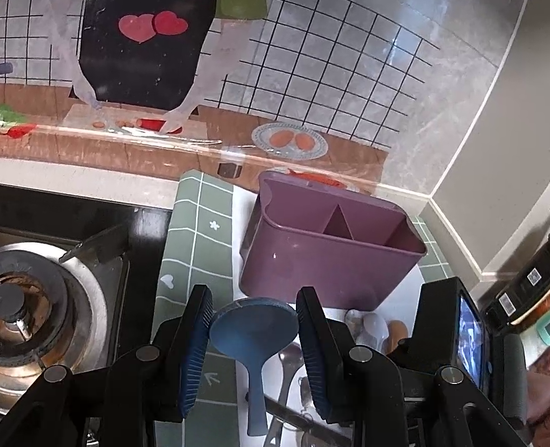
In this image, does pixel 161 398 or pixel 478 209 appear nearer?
pixel 161 398

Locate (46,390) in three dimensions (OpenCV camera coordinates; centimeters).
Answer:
(-5.5, 4.2, 5.4)

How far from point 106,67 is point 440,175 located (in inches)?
23.00

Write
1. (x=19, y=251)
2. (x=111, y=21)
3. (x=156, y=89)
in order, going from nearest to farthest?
(x=19, y=251)
(x=111, y=21)
(x=156, y=89)

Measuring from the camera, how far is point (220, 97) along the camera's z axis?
0.38 meters

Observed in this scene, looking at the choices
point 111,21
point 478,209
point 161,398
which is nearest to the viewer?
point 161,398

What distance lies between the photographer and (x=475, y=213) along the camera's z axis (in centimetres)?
45.8

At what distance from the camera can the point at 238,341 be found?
11.3 centimetres

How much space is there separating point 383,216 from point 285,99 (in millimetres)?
199

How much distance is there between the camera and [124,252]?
300 mm

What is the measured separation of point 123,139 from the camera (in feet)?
1.27

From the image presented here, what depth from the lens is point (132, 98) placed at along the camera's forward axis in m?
0.36

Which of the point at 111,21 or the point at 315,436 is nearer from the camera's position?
the point at 315,436

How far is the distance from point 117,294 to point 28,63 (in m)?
0.34

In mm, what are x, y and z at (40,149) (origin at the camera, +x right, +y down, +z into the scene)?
(-342, -106, 356)

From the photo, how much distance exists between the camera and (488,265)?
16.61 inches

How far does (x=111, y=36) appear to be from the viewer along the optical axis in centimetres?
29.5

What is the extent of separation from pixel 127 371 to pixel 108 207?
335 millimetres

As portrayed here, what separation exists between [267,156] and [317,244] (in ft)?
0.70

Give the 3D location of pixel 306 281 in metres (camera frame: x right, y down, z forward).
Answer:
(0.033, 0.060, 0.319)

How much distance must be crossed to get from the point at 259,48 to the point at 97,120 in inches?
9.49

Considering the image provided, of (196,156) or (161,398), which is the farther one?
(196,156)

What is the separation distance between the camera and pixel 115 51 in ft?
1.01
